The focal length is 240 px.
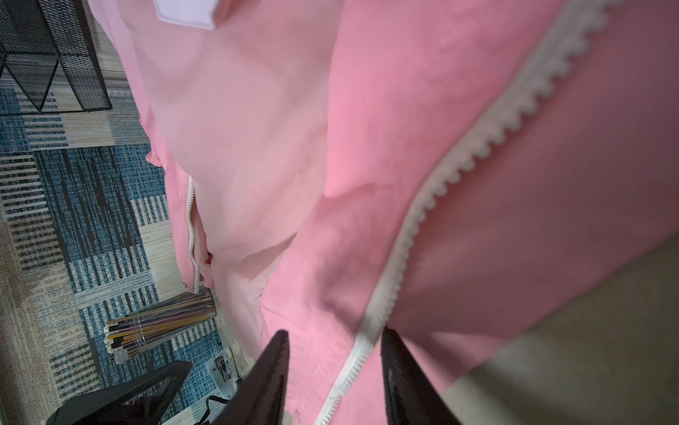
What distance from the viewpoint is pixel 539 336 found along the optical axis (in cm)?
6.6

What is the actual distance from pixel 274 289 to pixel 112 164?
74.1 centimetres

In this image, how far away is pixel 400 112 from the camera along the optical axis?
0.06 meters

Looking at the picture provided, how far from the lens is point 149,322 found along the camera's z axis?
48.7cm

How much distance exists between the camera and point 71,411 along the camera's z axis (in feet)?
0.52

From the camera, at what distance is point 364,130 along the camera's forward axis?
7.2cm

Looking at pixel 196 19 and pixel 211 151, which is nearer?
pixel 196 19

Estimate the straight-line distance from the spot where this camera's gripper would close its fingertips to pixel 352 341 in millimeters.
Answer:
15

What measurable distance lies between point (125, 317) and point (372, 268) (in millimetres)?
614

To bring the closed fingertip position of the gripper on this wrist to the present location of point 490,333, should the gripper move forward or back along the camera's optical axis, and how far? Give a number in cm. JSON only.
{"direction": "back", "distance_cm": 2.0}

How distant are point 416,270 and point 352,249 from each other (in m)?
0.03

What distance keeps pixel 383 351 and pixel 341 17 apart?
0.10m

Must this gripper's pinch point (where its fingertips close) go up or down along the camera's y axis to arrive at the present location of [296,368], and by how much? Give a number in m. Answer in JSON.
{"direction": "down", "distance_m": 0.045}

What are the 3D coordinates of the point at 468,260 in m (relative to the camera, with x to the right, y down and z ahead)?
(0.039, 0.014, 0.071)

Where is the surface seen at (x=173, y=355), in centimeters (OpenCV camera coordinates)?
(-42.7, 35.8, 62.7)

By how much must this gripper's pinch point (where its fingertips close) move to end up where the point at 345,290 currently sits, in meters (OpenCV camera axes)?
(0.005, -0.019, 0.007)

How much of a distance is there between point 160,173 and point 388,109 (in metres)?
0.80

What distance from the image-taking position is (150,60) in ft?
0.48

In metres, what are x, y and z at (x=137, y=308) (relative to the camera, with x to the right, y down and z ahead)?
(-0.499, 0.232, 0.601)

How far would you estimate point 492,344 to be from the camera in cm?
7.5

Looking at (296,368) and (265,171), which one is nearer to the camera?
(265,171)

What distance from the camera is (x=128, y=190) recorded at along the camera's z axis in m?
0.63

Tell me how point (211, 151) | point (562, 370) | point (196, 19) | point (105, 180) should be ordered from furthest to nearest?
point (105, 180)
point (211, 151)
point (196, 19)
point (562, 370)

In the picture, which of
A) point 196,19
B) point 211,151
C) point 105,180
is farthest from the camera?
point 105,180

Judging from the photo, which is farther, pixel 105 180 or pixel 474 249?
pixel 105 180

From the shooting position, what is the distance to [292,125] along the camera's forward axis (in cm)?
9.7

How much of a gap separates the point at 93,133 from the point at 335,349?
2.687 feet
